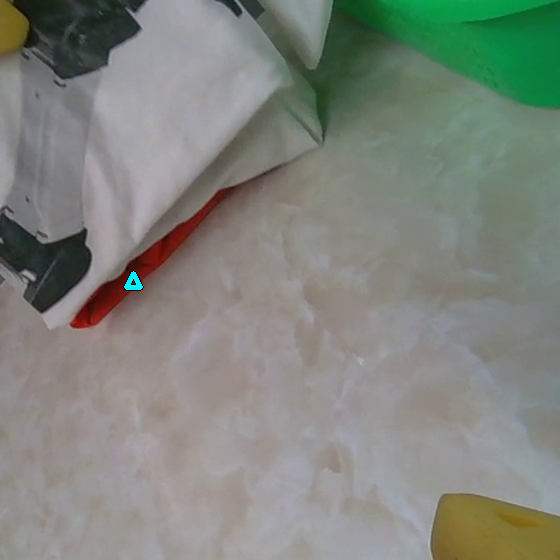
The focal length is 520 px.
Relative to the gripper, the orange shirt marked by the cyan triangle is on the left.
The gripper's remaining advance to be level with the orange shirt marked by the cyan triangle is 0.29 m.
